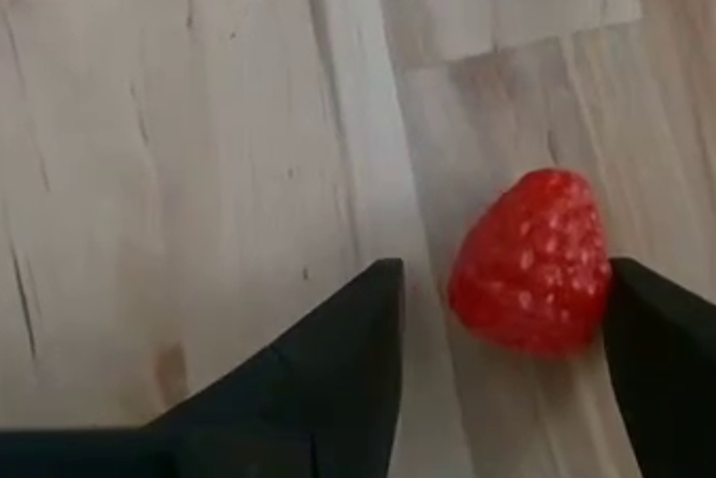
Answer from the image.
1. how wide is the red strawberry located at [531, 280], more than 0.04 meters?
nope
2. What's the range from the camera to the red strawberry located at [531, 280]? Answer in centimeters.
10 centimeters
